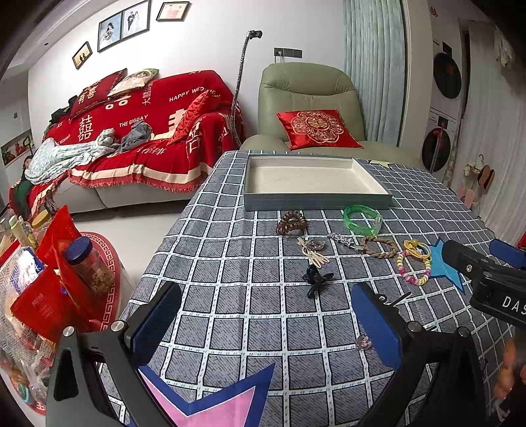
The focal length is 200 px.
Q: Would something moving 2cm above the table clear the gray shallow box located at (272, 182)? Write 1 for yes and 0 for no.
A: 0
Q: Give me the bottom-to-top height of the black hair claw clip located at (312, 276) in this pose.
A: Approx. 1.7cm
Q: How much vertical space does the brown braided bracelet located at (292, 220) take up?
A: Approx. 2.5cm
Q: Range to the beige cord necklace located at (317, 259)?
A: Approx. 26.3cm
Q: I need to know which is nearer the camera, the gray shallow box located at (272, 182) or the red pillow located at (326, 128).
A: The gray shallow box
